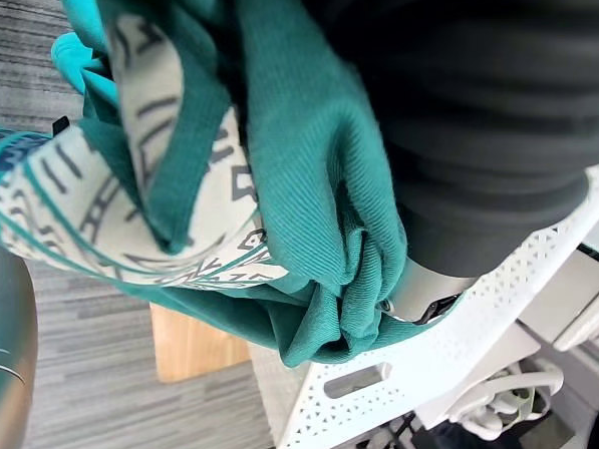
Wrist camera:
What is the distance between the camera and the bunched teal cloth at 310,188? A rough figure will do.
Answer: ~6 centimeters
